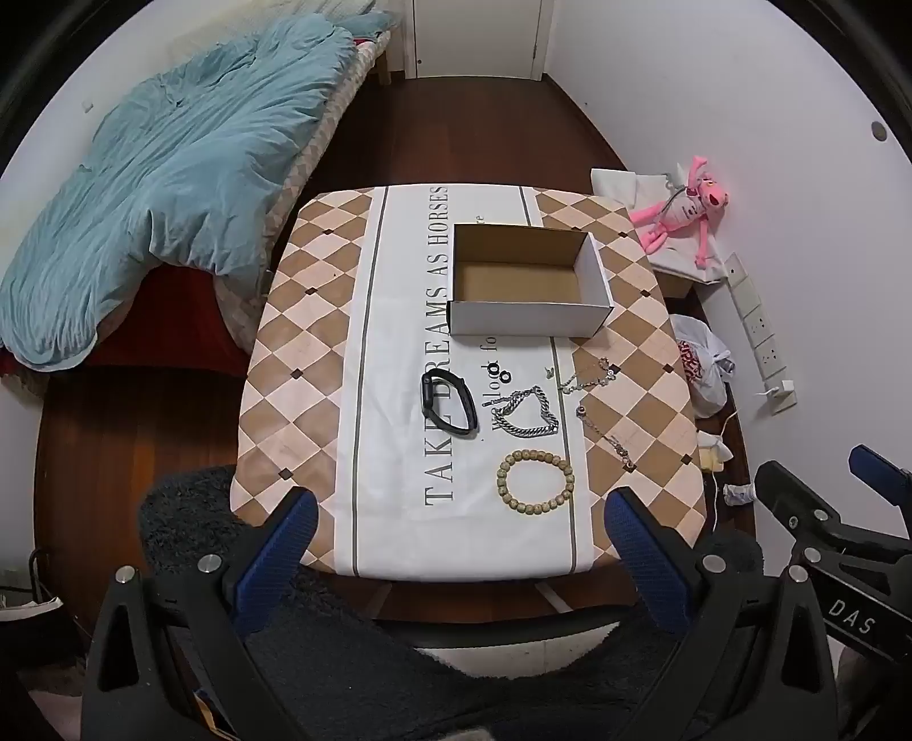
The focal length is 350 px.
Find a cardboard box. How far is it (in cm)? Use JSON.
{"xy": [524, 281], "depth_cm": 44.0}
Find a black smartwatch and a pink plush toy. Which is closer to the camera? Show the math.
Black smartwatch: at (432, 374), depth ~ 36.6 cm
Pink plush toy: at (704, 196), depth ~ 66.3 cm
Depths: 36.6 < 66.3
Closer to the camera: black smartwatch
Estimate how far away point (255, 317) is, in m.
0.515
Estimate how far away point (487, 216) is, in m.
0.490
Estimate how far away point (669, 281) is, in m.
0.839
